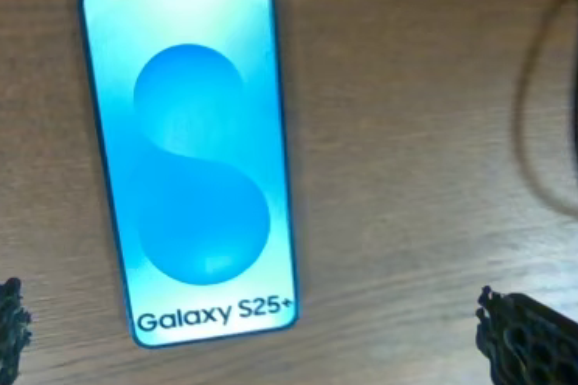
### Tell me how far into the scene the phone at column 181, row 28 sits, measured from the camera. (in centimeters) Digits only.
19.9

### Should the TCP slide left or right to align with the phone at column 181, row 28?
left

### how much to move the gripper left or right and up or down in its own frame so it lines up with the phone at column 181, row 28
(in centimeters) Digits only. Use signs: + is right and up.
(-3.2, 2.4)

